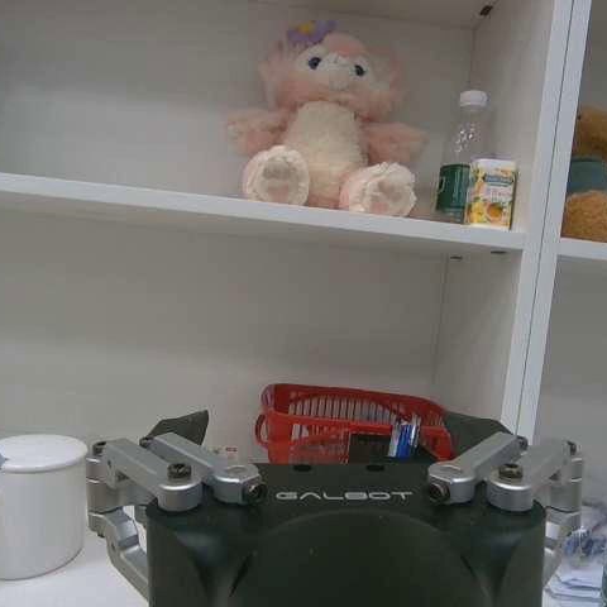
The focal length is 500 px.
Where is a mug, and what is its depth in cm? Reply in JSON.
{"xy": [20, 503], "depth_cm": 40.3}
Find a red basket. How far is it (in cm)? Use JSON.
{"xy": [353, 425], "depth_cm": 56.2}
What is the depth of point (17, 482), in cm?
40.2
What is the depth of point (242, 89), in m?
0.72
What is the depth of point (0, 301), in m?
0.73
